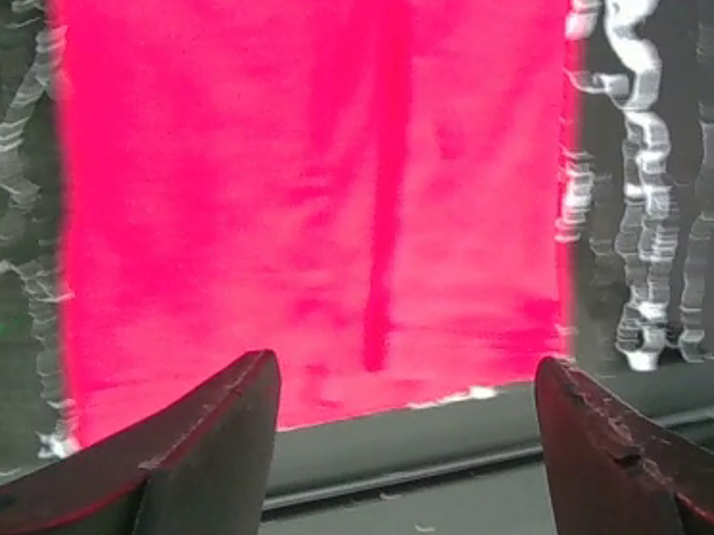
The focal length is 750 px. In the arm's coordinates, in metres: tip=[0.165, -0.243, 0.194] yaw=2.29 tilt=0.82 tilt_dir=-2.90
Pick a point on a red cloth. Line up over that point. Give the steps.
Red cloth: pixel (311, 10)
Going straight down, the gripper lands at: (218, 269)
Error right in the image: about 0.041 m
Error up in the image: about 0.106 m
Image right, in the arm's axes = (cos(yaw), sin(yaw)) = (cos(2.29), sin(2.29)) = (-0.659, 0.752)
Image up, in the arm's axes = (-sin(yaw), cos(yaw)) = (-0.752, -0.659)
Move = error right * image right + error up * image up = 0.041 * (-0.659, 0.752) + 0.106 * (-0.752, -0.659) = (-0.107, -0.039) m
Target = tip + move = (0.165, -0.243) + (-0.107, -0.039) = (0.058, -0.282) m
Distance to move = sqrt((-0.107)^2 + (-0.039)^2) = 0.114 m
Lined up before moving (within 0.02 m)? 0.114 >= 0.02, so no
